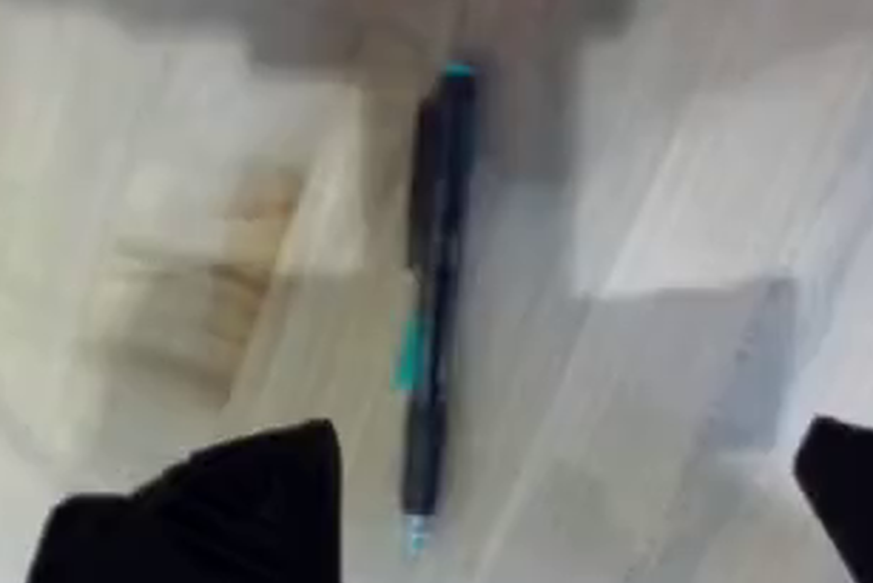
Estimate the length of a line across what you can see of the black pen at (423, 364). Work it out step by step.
True size ≈ 14.4 cm
Opposite edges: (406, 549), (453, 62)
Apparent size = √((453 - 406)² + (549 - 62)²) = 489 px
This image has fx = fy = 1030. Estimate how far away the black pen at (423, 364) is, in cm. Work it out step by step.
Distance from the camera = focal length · true size / apparent size = 1030 · 14.4 / 489 = 30.3 cm
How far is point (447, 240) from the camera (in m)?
0.293
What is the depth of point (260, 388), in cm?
31.0
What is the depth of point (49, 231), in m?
0.297
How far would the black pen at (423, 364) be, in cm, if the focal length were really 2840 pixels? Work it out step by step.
Distance from the camera = focal length · true size / apparent size = 2840 · 14.4 / 489 = 83.6 cm
